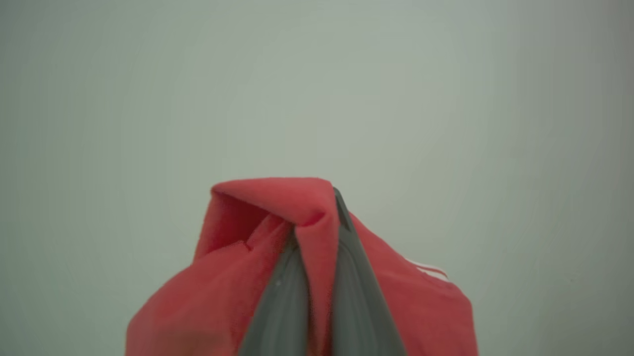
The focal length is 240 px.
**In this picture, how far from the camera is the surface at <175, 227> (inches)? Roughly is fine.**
It's about 16 in away.

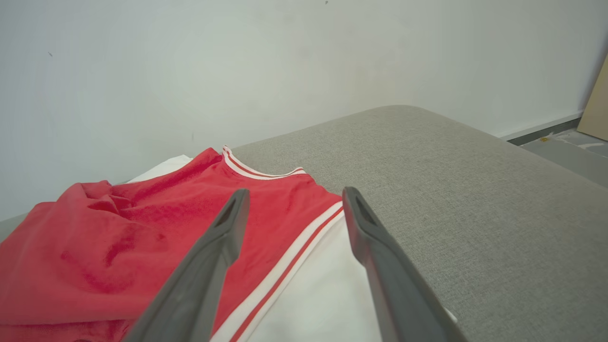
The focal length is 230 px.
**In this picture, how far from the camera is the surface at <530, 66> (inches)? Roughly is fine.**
It's about 25 in away.

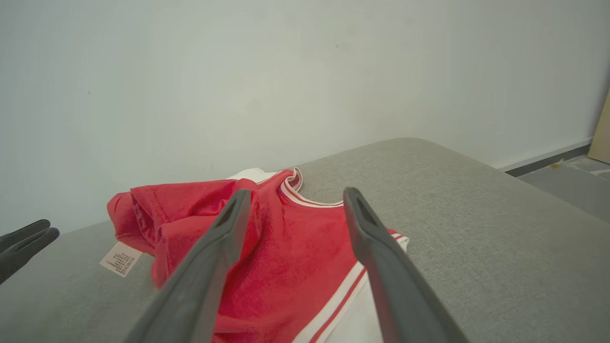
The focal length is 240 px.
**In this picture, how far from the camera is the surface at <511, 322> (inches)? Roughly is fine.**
It's about 6 in away.

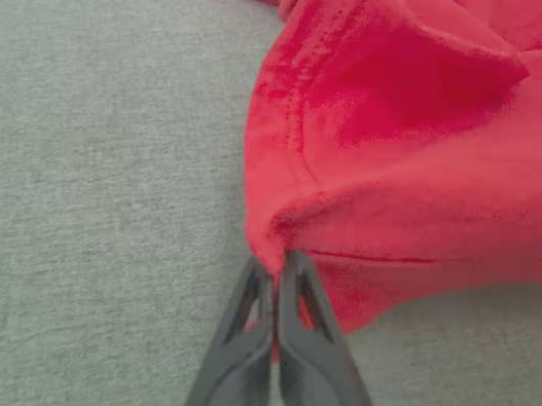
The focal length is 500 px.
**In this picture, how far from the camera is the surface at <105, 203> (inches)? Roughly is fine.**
It's about 7 in away.

